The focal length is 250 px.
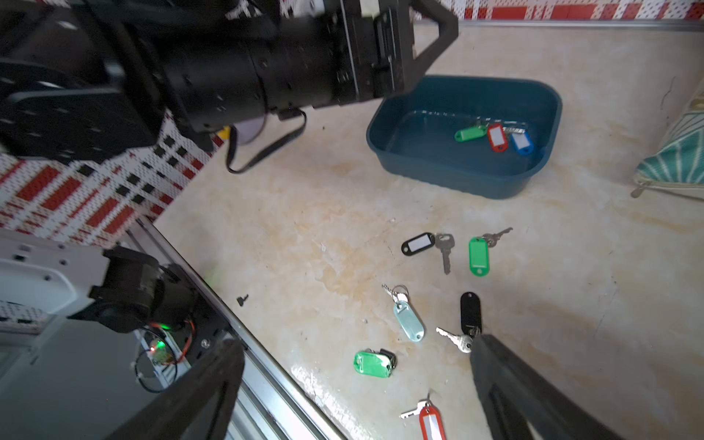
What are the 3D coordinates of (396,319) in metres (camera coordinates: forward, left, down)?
(0.321, -0.054, 0.125)

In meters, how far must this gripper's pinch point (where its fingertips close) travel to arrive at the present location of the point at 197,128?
0.164

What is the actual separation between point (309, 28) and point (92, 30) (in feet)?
0.376

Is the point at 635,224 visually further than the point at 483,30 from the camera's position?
No

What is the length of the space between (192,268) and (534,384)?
0.545 m

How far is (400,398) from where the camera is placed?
281 mm

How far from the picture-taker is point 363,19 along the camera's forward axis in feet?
0.529

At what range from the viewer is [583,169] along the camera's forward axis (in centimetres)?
33.4

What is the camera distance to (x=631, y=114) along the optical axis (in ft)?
1.134

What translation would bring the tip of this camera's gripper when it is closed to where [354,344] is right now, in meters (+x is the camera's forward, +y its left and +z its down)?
(0.227, 0.000, 0.105)

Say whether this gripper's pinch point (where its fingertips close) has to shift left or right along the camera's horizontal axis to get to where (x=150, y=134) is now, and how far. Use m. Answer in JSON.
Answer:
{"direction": "left", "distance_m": 0.128}

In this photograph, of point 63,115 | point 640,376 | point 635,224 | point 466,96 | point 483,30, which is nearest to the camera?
point 63,115

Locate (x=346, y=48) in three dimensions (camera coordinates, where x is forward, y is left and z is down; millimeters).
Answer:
(170, 6, -108)

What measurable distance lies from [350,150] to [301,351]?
335mm

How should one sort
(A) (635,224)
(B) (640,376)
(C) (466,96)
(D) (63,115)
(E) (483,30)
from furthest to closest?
(E) (483,30), (C) (466,96), (A) (635,224), (B) (640,376), (D) (63,115)

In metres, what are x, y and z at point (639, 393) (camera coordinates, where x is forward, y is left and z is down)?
(0.228, -0.264, 0.153)

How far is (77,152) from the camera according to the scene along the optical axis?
0.152 m

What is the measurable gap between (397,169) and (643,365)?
0.337 meters

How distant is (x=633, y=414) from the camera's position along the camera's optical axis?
0.223 m

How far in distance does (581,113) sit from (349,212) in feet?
1.252

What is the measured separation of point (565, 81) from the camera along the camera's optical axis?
1.333 ft

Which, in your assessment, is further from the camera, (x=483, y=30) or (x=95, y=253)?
(x=483, y=30)

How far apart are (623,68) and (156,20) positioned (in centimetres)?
59.5

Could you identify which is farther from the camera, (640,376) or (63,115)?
(640,376)

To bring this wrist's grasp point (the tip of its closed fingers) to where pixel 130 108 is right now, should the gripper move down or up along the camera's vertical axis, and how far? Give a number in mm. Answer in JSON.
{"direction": "up", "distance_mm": 108}

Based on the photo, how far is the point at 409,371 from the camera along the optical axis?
11.44 inches

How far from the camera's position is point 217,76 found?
151mm
